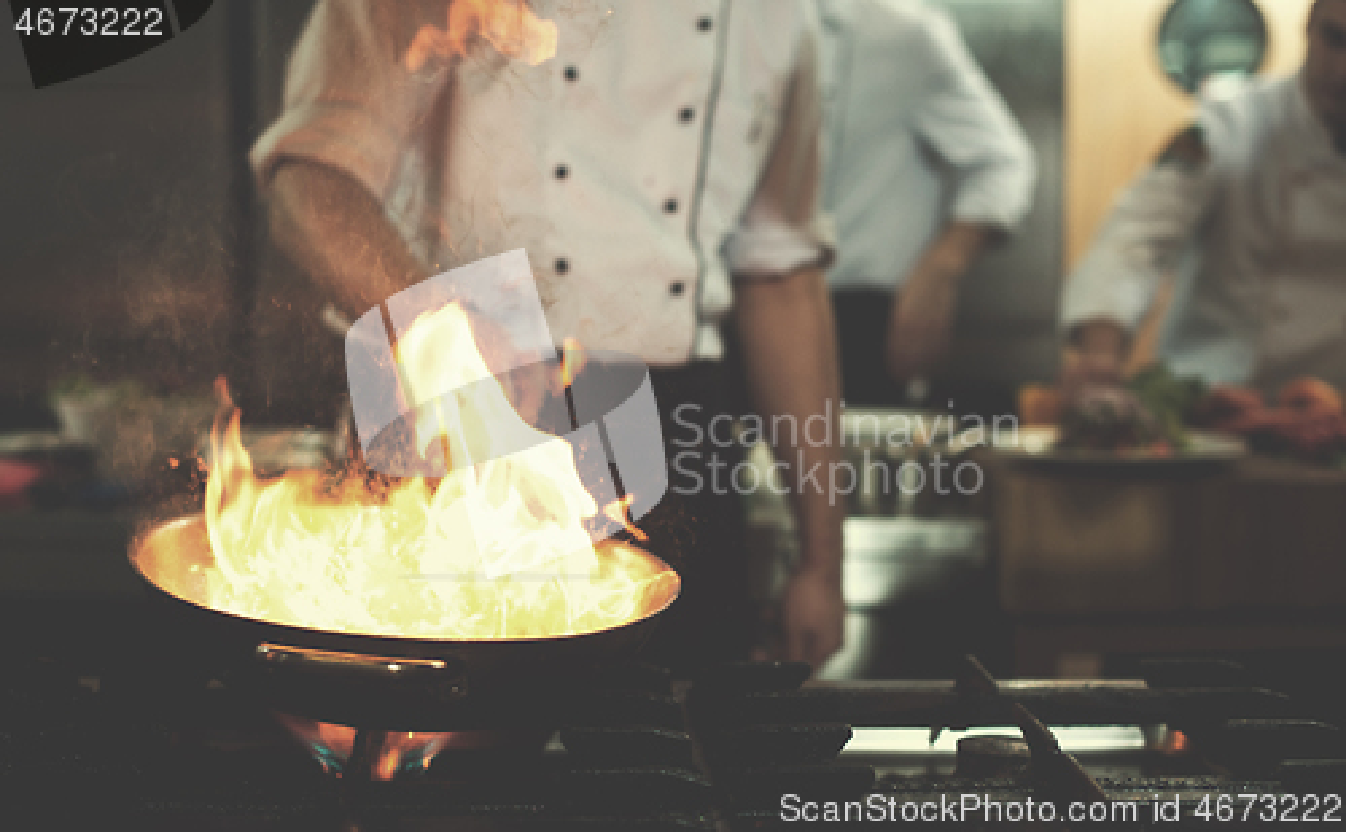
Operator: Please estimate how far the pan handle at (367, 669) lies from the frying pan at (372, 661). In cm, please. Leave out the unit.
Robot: 0.6
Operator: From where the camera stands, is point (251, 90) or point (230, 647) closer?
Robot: point (230, 647)
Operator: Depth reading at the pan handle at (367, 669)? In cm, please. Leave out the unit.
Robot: 58.9
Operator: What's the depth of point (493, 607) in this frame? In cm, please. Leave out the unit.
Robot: 73.1
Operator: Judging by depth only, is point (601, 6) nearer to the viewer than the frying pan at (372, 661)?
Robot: no
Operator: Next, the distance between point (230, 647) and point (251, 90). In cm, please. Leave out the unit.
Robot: 43.3
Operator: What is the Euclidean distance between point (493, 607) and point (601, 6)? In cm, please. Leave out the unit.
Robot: 47.5
